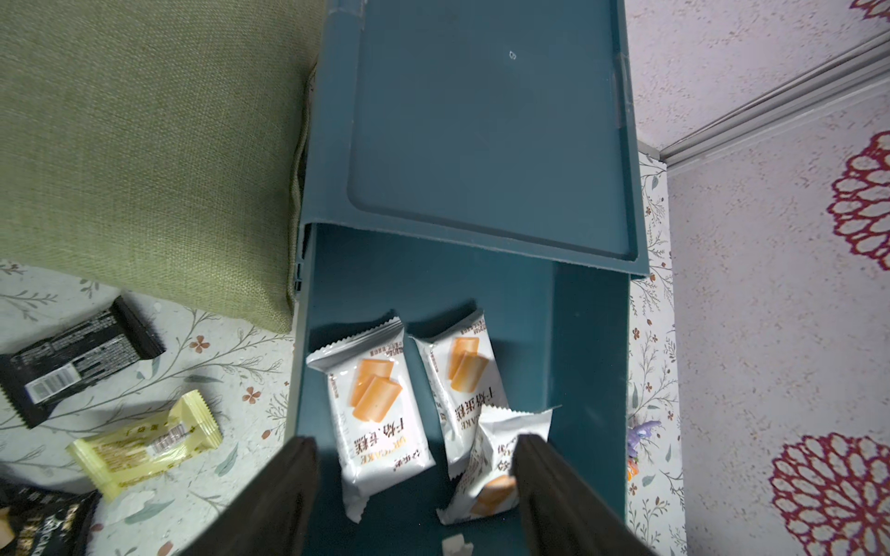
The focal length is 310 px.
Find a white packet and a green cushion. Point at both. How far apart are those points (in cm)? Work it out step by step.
White packet: pixel (384, 454), depth ~ 17.1 cm
Green cushion: pixel (153, 93), depth ~ 18.3 cm
Difference in the image plane ~ 23.7 cm
Depth difference = 18.3 - 17.1 = 1.2 cm
Total distance = sqrt(difference in the image plane**2 + depth difference**2) = sqrt(23.7**2 + 1.2**2) = 23.7 cm
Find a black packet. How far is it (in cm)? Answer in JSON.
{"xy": [63, 363], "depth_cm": 22.9}
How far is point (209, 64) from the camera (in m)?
0.202
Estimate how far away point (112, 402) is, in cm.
25.0
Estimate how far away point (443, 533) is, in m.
0.177
